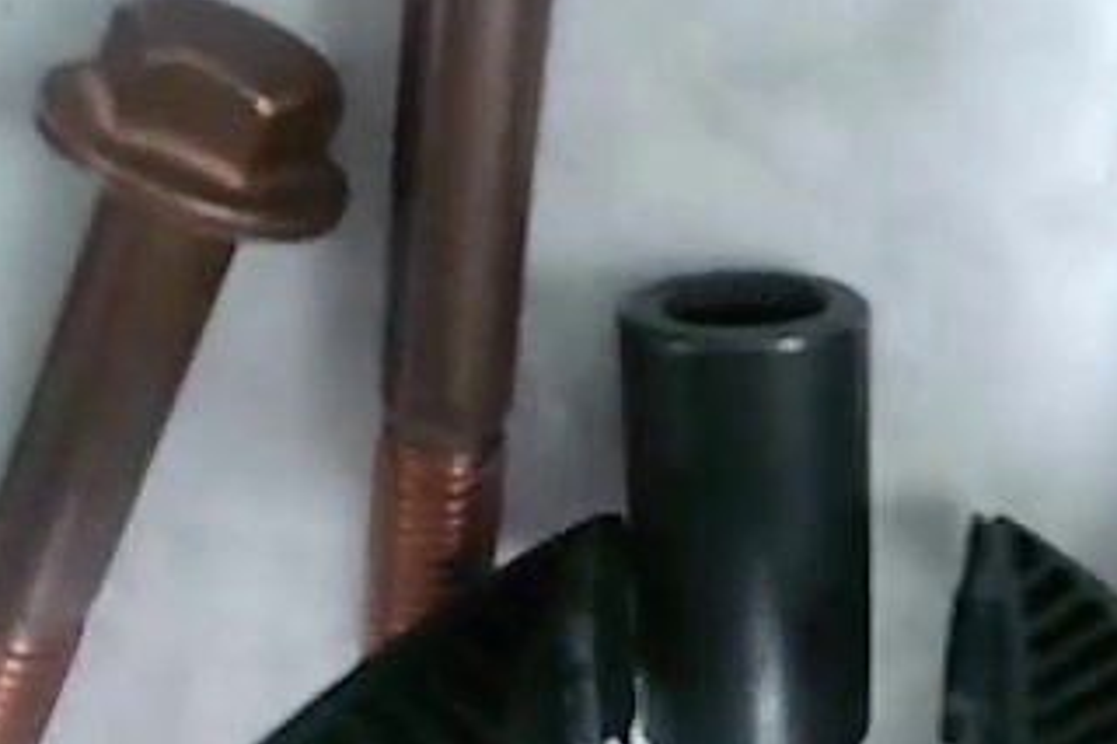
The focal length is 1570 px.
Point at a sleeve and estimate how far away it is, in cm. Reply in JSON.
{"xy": [748, 529], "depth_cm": 11.4}
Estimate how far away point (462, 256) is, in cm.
11.2
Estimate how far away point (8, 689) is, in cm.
12.5
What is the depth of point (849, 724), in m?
0.124
